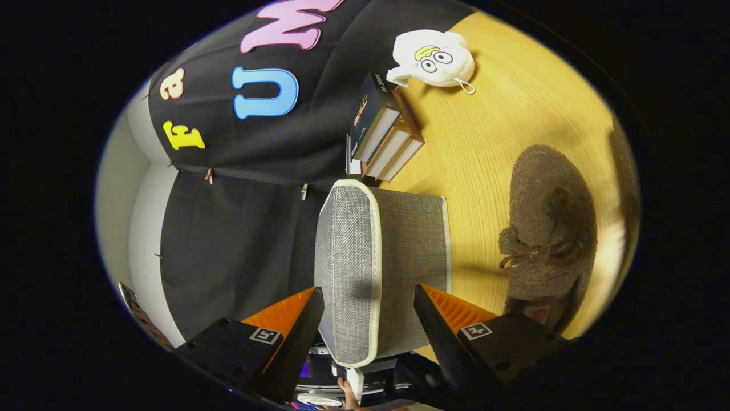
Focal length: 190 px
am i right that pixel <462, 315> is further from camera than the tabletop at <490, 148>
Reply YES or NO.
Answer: NO
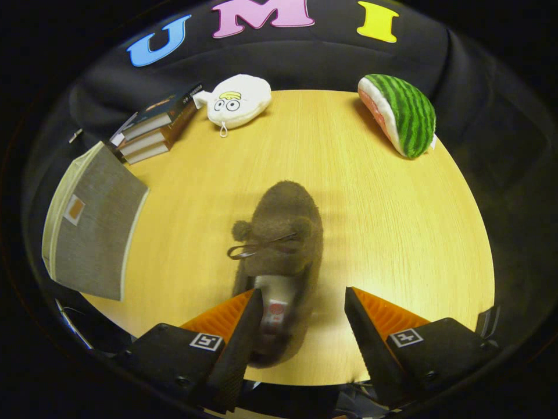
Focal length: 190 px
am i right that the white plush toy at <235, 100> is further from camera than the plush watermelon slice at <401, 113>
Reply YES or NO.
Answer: YES
